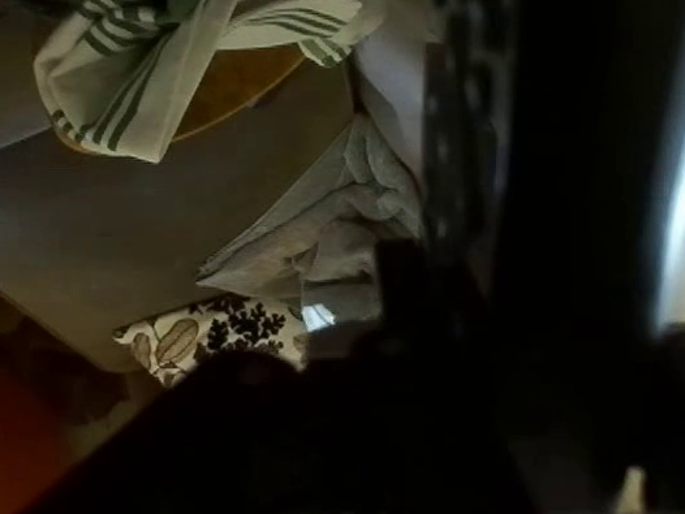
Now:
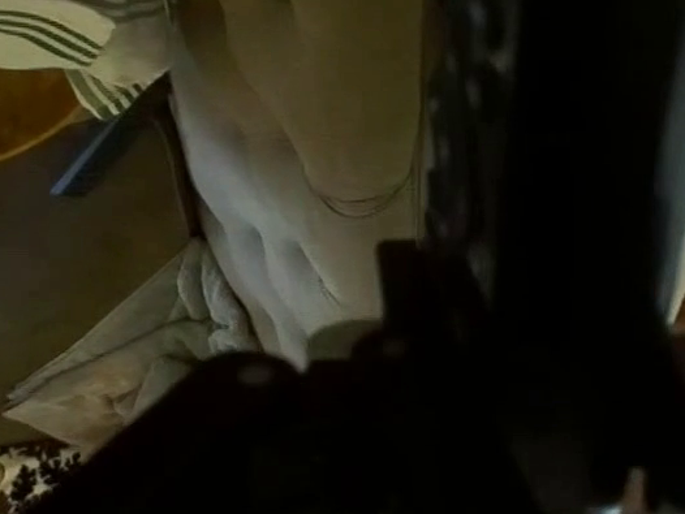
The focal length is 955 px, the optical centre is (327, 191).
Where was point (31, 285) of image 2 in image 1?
[222, 181]
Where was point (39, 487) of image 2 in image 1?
[232, 336]
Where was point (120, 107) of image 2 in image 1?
[343, 54]
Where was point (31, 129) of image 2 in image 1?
[258, 82]
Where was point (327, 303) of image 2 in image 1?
hidden
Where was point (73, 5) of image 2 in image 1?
out of view
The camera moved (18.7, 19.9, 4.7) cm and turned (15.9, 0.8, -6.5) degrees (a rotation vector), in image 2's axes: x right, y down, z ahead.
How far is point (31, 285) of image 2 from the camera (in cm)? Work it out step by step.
Same point in image 1: (222, 181)
Lens distortion: small
Without the rotation = (222, 181) rotated by (-15.9, -0.8, 6.5) degrees = (191, 439)
Disparity in x = 191 - 31 = 160 px
Pixels from centre = 191 - 327 = -136 px
Depth = (focal length * move right - pixels from centre * move ahead) / disparity = (955 * 18.7 - (-136) * 4.7) / 160 = (17858.5 - (-639.2)) / 160 = 18497.7 / 160 = 115.6 cm
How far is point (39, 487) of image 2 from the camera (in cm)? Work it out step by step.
Same point in image 1: (232, 336)
Lens distortion: small
Without the rotation = (232, 336) rotated by (-15.9, -0.8, 6.5) degrees = (177, 613)
Disparity in x = 177 - 39 = 138 px
Pixels from centre = 177 - 327 = -150 px
Depth = (focal length * move right - pixels from centre * move ahead) / disparity = (955 * 18.7 - (-150) * 4.7) / 138 = (17858.5 - (-705)) / 138 = 18563.5 / 138 = 134.5 cm
